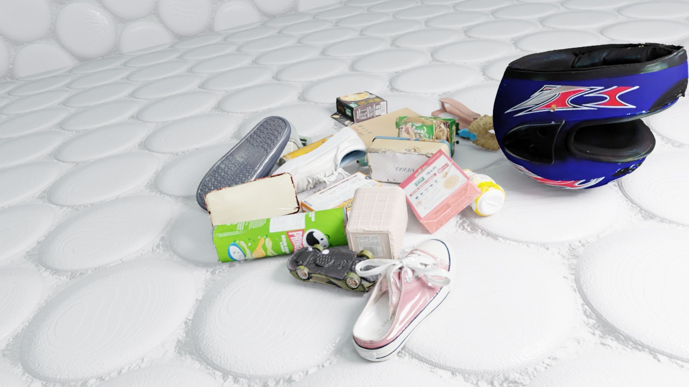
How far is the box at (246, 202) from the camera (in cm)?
93.8
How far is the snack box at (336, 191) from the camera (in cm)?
99.2
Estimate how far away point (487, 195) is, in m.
0.874
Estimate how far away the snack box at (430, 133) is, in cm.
107.6
